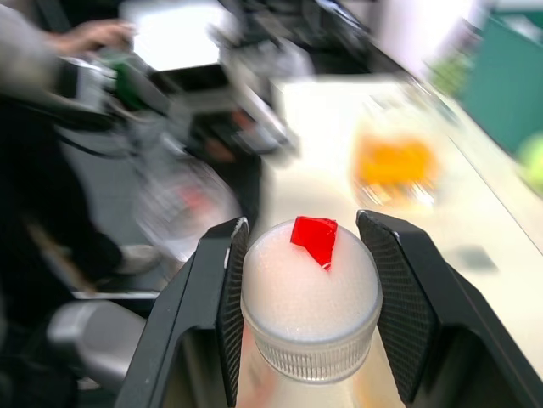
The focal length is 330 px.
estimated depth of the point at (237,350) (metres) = 0.080
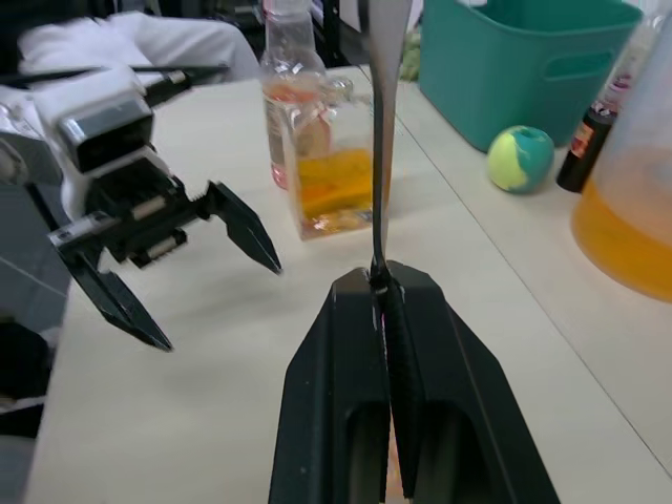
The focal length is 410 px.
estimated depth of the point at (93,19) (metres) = 1.004
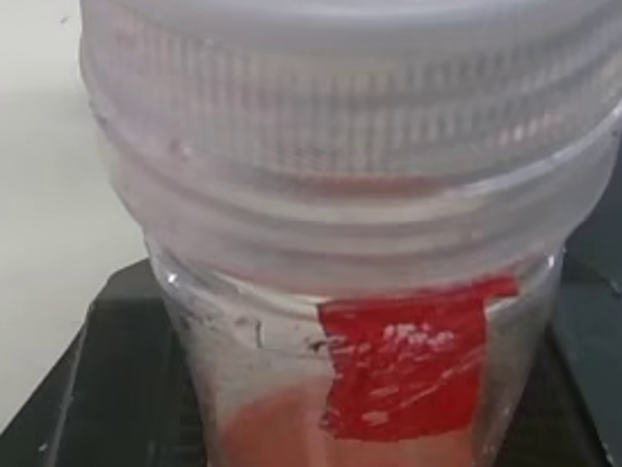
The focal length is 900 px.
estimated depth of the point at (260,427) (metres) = 0.069
